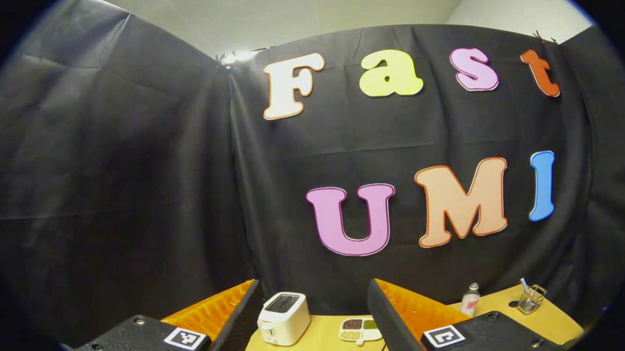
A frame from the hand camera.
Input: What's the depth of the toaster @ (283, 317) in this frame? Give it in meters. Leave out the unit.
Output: 0.555
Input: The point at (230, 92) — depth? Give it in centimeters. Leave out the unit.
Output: 94.4
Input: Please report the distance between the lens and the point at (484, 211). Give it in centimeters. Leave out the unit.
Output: 60.3
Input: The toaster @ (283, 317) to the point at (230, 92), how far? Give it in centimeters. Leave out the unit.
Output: 104.0
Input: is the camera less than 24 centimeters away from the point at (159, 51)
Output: no
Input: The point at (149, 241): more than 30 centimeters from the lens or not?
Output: yes
